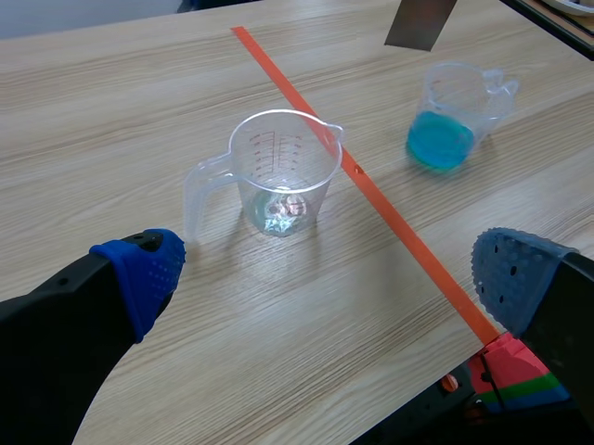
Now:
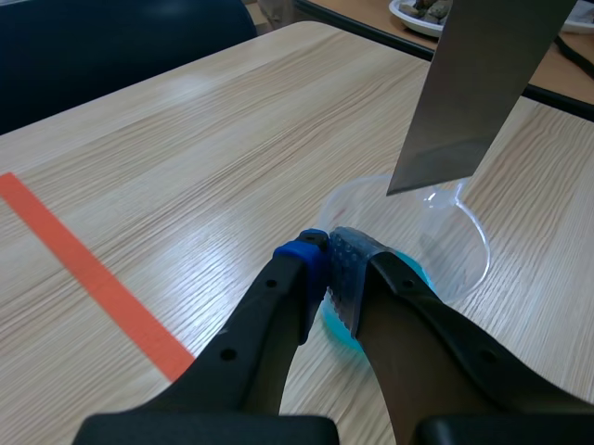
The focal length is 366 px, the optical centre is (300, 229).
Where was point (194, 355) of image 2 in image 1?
[335, 137]
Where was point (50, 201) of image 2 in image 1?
[265, 47]
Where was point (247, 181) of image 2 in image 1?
[381, 68]
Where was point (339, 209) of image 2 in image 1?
[435, 80]
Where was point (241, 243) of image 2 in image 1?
[370, 98]
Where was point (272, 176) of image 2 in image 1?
[397, 70]
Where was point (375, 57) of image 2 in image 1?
[499, 14]
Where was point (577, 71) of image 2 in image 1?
out of view
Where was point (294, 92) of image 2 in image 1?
hidden
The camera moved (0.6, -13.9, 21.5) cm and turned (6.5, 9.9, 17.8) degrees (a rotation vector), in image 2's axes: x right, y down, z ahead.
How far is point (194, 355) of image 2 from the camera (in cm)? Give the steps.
In image 1: (335, 137)
Lens distortion: small
Corrected for the turn = (335, 137) rotated by (-6.5, -9.9, -17.8) degrees = (249, 183)
Parallax in y = 183 − 355 = -172 px
Pixels from centre = 183 − 229 = -46 px
Depth = (focal length × move down − pixels from centre × move ahead) / parallax = (366 × (-13.9) − (-46) × 21.5) / (-172) = (-5087.4 − (-989)) / (-172) = -4098.4 / (-172) = 23.8 cm
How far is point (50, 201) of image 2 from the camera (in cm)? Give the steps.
In image 1: (265, 47)
Lens distortion: small
Corrected for the turn = (265, 47) rotated by (-6.5, -9.9, -17.8) degrees = (155, 118)
Parallax in x = 155 − 50 = 105 px
Pixels from centre = 155 − 300 = -145 px
Depth = (focal length × move right − pixels from centre × move ahead) / parallax = (366 × 0.6 − (-145) × 21.5) / 105 = (219.6 − (-3117.5)) / 105 = 3337.1 / 105 = 31.8 cm
